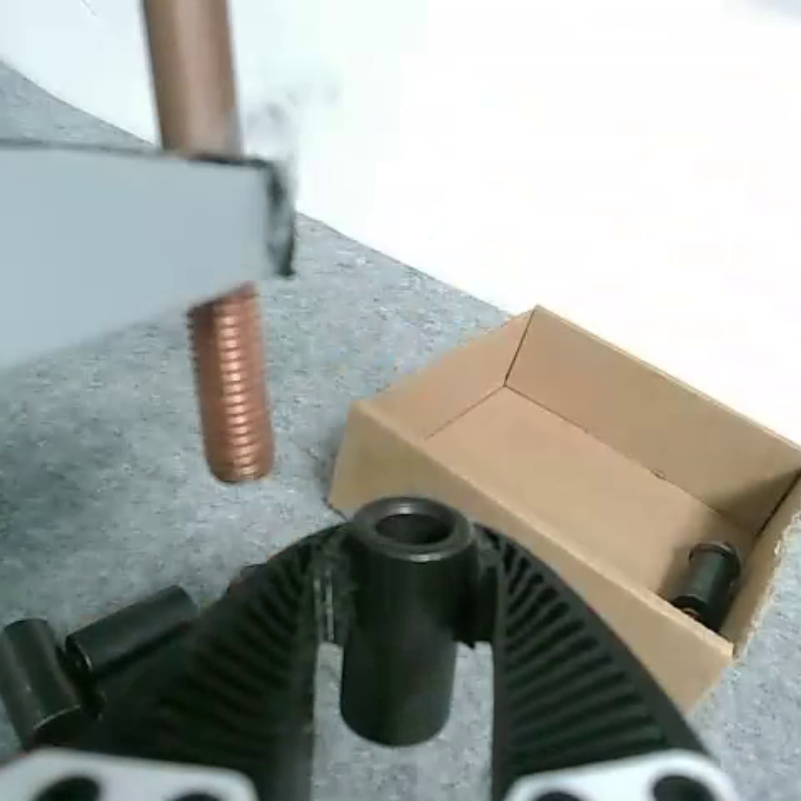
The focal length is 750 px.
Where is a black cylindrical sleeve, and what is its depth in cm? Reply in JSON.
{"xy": [399, 589], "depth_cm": 10.8}
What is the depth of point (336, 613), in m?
0.11
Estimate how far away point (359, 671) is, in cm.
11.7
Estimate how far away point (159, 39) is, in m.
0.09
